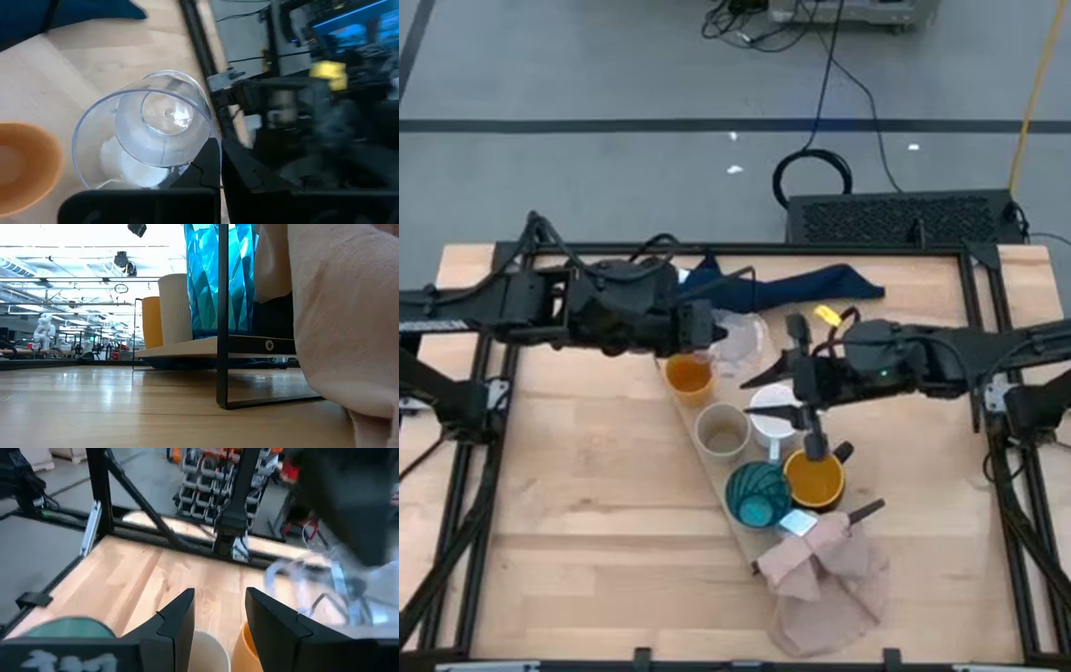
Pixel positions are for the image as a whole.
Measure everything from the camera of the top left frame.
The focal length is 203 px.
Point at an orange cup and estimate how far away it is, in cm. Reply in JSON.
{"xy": [25, 164], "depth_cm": 24.4}
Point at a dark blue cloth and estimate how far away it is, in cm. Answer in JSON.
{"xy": [68, 14], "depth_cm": 32.8}
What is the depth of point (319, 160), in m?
0.166
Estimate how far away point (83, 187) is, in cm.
29.9
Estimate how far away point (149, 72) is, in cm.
49.0
